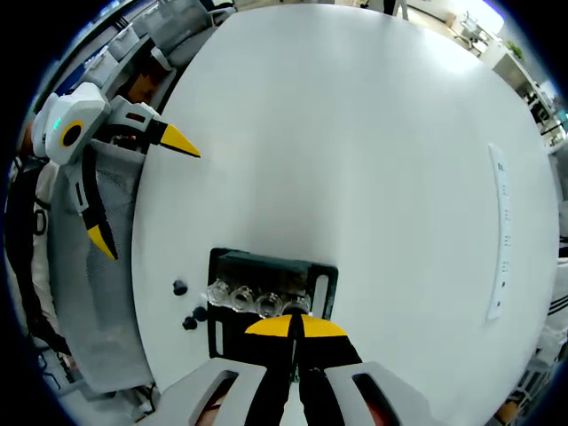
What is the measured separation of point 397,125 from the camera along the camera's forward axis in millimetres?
185

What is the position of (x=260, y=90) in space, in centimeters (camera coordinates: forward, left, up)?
(20.7, 4.5, 18.6)

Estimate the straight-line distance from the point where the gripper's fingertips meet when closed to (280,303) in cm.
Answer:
1.8

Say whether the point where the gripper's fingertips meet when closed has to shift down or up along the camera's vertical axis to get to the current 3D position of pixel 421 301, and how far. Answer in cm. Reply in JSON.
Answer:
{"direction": "down", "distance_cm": 2.4}

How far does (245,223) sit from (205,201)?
0.192ft

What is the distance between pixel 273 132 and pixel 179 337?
0.299 meters

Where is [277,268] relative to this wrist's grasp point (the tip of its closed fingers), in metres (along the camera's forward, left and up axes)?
(0.021, 0.017, 0.029)

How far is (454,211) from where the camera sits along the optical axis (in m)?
0.170

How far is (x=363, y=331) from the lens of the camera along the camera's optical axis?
17.4 cm

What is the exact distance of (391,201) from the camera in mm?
181

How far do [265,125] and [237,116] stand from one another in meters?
0.045

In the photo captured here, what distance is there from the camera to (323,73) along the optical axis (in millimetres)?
200

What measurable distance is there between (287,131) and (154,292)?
11.00 inches

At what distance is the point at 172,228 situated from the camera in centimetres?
20.6

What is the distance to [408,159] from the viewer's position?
0.595 ft

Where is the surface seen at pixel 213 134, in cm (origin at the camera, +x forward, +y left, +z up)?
(20.9, 10.4, 12.0)

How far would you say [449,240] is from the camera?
0.169m

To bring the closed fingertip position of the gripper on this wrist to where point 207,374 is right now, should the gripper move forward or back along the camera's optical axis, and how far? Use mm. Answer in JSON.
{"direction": "back", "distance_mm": 79}

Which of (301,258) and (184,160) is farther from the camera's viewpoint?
(184,160)

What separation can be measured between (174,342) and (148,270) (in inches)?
4.42

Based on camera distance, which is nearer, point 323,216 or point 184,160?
point 323,216

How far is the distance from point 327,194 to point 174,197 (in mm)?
191

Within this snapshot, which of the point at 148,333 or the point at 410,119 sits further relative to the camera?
the point at 148,333

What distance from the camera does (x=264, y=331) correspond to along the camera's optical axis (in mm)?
84

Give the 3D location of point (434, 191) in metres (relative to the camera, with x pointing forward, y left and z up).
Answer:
(0.175, -0.167, 0.042)
